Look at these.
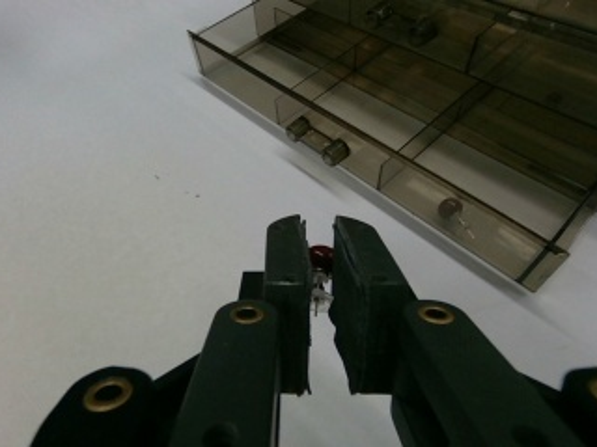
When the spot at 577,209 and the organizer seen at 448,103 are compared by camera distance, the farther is the organizer seen at 448,103.
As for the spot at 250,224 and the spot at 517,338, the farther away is the spot at 250,224.
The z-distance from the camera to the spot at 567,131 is 18.0 centimeters.
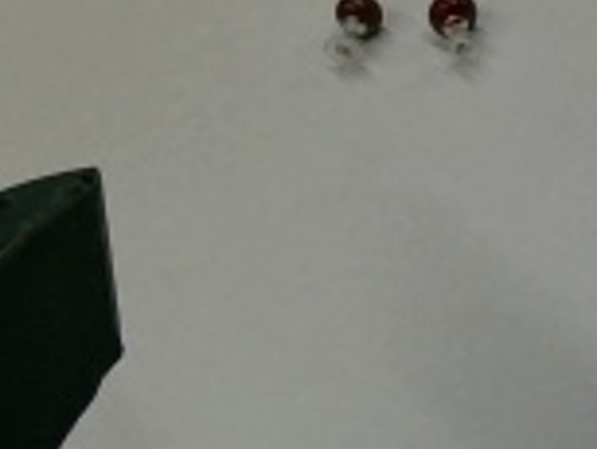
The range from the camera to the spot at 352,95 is 19.4 centimeters.
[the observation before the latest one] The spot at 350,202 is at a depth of 20.1 centimeters.
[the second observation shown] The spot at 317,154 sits 18.6 centimeters from the camera.
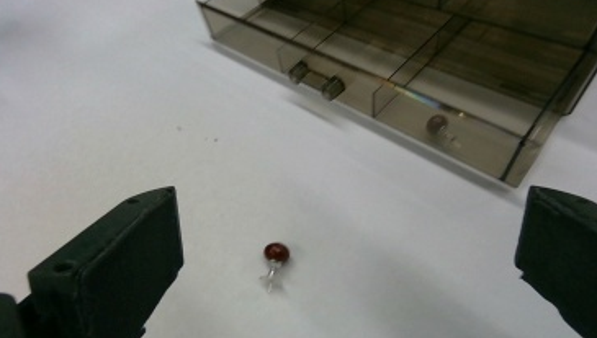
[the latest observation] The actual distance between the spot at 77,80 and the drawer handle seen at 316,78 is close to 19.3 centimeters.
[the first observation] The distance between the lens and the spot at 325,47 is 26.1 centimeters.
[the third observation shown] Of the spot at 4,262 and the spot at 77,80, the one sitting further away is the spot at 77,80.
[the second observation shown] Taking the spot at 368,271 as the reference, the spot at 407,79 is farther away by 2.7 centimeters.
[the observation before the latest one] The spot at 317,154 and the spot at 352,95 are 1.8 centimeters apart.
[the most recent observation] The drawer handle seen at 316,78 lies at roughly 20.0 centimeters from the camera.
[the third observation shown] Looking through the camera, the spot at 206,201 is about 18.5 centimeters away.
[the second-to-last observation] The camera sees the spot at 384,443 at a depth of 14.2 centimeters.
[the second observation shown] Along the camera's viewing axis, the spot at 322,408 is 15.0 centimeters out.
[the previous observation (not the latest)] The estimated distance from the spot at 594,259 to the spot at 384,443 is 4.8 centimeters.
